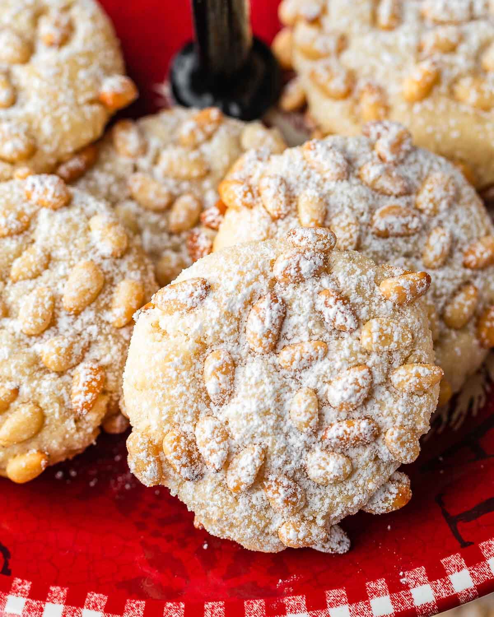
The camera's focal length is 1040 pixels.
**Question:** Before I do anything, I need to know how wide the round cookie located at 279,392 is. [cm]
**Answer:** ~5.4 centimetres.

**Question:** Depth to the round cookie located at 279,392, please. [cm]
**Answer:** ~17.7 centimetres.

